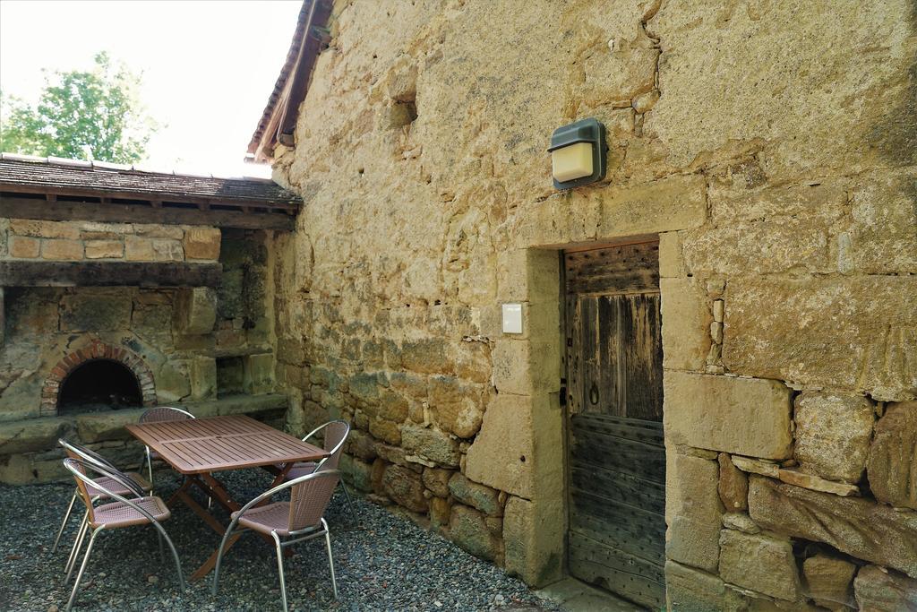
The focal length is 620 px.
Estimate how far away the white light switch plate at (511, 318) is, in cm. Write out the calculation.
Endpoints: (512, 303), (512, 334)
Actual span: about 17.3 cm
Span in the image = 334 - 303 = 31 px
Depth = focal length * actual span / span in the image = 620 * 17.3 / 31 = 346.0 cm
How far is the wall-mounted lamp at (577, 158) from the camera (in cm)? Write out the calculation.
Endpoints: (579, 120), (579, 186)
Actual span: about 31.6 cm
Span in the image = 186 - 120 = 66 px
Depth = focal length * actual span / span in the image = 620 * 31.6 / 66 = 296.8 cm
